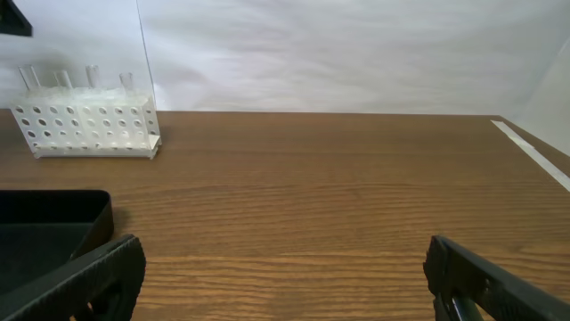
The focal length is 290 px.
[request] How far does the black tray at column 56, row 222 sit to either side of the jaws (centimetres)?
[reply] left: 26.6 centimetres
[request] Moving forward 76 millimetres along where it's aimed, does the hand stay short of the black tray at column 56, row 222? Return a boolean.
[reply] true
